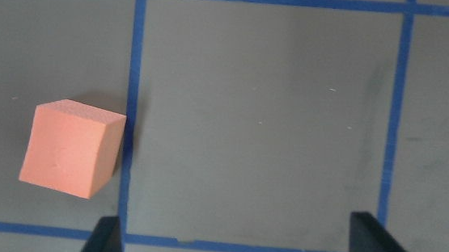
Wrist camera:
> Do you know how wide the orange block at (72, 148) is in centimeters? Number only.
7.9
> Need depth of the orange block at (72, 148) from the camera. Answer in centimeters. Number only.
29.3
